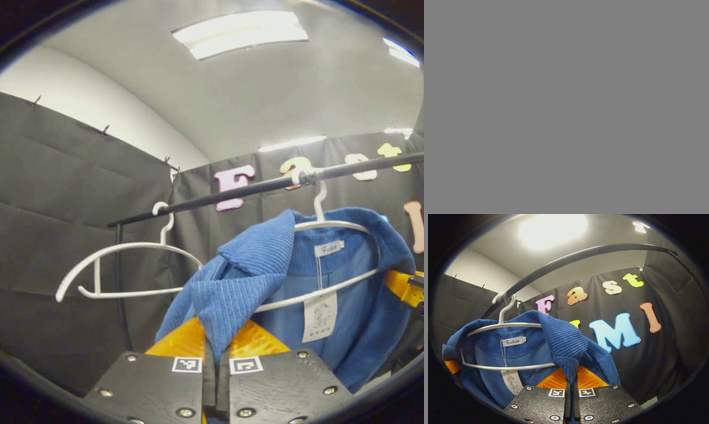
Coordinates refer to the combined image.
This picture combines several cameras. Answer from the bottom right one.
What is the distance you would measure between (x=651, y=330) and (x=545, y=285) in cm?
274.7

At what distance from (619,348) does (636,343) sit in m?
0.138

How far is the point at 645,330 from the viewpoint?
51.7 centimetres

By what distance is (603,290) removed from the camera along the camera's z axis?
0.851 metres

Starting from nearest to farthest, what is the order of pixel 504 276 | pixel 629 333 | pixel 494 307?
pixel 494 307
pixel 629 333
pixel 504 276

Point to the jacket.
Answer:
(562,345)

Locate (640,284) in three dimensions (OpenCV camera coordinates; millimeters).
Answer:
(726, -404, 682)

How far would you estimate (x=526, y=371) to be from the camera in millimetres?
140

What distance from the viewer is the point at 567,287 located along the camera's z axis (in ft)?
3.535

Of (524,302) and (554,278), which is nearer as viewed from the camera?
(524,302)

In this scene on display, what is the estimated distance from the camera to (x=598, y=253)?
0.347 feet

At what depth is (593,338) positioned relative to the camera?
67.9 centimetres

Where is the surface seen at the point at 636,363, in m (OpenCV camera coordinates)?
(0.469, 0.350, 0.443)

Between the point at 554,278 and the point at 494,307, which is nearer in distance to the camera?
the point at 494,307

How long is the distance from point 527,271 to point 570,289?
1.636 metres

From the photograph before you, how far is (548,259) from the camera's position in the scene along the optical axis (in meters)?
1.673

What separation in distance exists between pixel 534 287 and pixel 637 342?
2877 millimetres

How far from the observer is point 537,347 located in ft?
0.547

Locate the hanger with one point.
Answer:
(503, 325)
